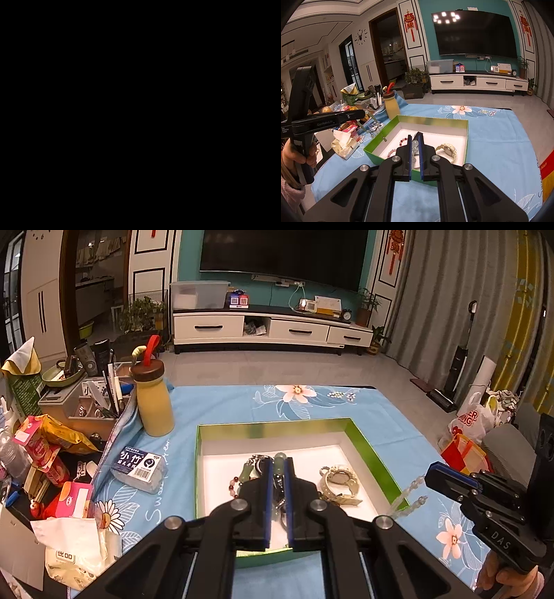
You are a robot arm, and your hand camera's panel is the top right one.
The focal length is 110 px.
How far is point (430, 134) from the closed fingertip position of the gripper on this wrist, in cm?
27.3

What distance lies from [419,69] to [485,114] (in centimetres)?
178.8

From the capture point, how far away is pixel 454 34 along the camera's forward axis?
147.8 centimetres

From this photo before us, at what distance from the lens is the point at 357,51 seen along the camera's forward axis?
2.394 metres

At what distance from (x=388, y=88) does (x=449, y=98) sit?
1.409 metres

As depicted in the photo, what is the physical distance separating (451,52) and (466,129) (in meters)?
1.869

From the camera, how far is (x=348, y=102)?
614 millimetres

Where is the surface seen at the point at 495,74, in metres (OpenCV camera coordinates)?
(1.396, -0.645, 1.363)

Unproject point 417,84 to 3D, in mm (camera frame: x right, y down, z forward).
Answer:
(27, -520, 2000)

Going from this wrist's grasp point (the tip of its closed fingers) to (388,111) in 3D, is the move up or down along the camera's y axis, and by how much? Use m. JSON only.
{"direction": "up", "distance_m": 0.035}

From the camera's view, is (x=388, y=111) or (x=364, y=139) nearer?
(x=364, y=139)

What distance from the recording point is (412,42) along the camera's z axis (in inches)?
73.46

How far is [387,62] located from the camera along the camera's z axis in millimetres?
2988

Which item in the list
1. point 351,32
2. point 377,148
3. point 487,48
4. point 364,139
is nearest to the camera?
point 377,148

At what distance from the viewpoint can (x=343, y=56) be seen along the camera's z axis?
2834 mm

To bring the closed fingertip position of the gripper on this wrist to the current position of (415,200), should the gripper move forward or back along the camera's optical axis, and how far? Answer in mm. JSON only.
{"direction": "forward", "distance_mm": 56}

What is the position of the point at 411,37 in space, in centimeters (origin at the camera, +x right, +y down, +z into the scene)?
(-10.3, -154.1, 181.2)

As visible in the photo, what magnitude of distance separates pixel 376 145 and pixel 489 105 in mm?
1604

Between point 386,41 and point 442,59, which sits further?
point 386,41

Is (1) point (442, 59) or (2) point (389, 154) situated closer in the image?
(2) point (389, 154)

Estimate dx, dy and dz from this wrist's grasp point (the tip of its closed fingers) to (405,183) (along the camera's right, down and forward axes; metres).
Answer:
(-0.031, 0.158, 0.105)

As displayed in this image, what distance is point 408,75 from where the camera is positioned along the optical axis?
6.676 ft

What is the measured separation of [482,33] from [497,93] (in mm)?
1185

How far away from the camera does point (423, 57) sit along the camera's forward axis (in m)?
1.963

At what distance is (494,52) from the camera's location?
133.1 cm

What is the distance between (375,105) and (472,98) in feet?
5.188

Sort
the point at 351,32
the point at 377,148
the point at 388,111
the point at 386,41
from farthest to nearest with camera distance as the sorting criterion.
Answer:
the point at 386,41 > the point at 351,32 > the point at 388,111 > the point at 377,148
